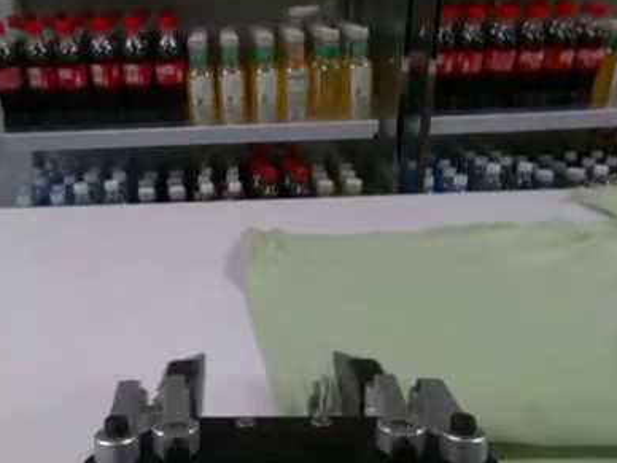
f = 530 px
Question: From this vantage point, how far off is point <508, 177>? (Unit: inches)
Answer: Point <508, 177> sits about 55.0 in away.

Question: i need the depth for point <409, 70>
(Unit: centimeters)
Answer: It's about 113.8 cm away.

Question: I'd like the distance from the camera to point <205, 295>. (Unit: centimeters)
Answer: Point <205, 295> sits about 37.2 cm away.

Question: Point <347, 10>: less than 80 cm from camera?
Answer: No.

